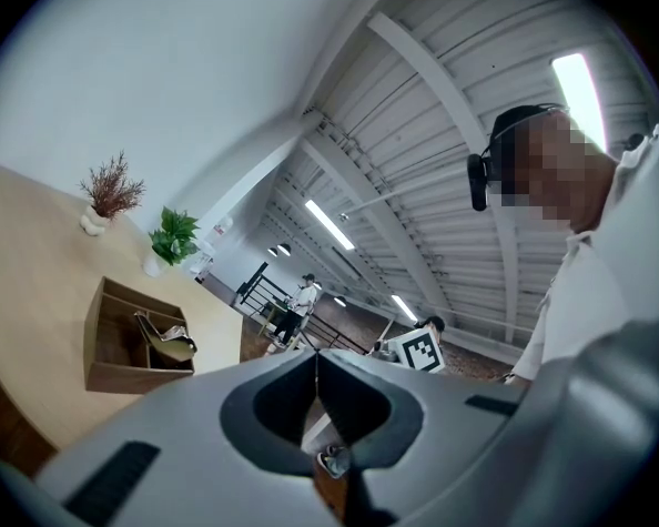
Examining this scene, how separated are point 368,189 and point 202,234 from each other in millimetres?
2187

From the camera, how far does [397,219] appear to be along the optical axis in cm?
254.5

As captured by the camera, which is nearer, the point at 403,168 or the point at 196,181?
the point at 196,181

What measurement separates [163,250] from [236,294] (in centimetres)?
382.3

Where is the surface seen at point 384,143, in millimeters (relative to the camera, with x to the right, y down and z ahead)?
(654, -1398, 1686)

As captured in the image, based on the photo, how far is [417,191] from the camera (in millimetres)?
1958

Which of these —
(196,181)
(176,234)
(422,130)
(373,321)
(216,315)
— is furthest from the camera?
(373,321)

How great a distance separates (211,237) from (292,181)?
2.280 m

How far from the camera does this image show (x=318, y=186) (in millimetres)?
3115

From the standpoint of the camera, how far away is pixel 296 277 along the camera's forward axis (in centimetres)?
442.4

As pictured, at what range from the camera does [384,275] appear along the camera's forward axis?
4.477 m

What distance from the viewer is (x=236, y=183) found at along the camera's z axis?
135.7cm

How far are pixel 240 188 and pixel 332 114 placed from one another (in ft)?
4.737

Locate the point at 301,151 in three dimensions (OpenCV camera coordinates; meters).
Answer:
(-0.459, -1.915, 2.527)

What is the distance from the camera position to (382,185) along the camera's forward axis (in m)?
2.245

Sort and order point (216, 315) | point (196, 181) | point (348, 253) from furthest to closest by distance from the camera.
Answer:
point (348, 253), point (196, 181), point (216, 315)

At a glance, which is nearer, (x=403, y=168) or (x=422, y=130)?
(x=422, y=130)

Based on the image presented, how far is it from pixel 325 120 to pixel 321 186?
1.349 m

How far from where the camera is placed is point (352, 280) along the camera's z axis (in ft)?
15.556

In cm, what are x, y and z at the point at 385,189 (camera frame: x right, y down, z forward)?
(81.2, -107.0, 225.7)

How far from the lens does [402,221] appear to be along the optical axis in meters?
2.571

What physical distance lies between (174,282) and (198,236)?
109.4 centimetres

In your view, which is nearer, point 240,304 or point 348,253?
point 240,304
